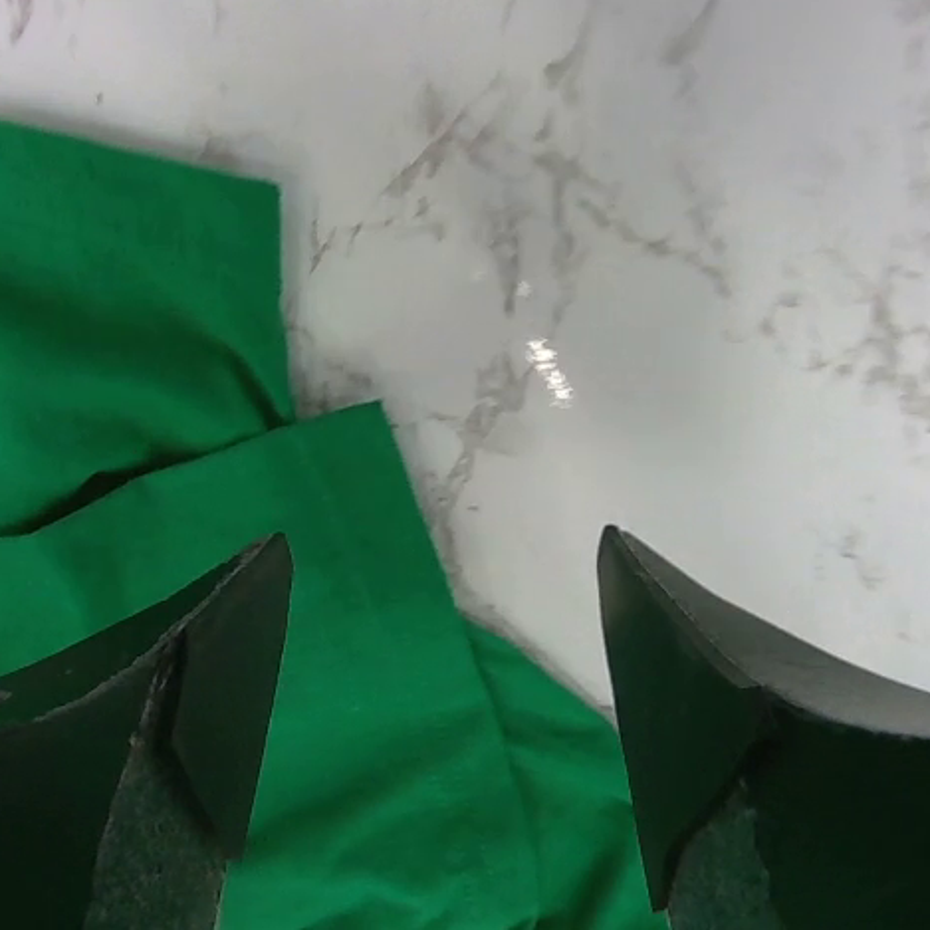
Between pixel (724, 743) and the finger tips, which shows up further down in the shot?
Pixel (724, 743).
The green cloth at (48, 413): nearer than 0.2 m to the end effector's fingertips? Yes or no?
Yes.
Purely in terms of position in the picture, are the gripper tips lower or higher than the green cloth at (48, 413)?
Lower.
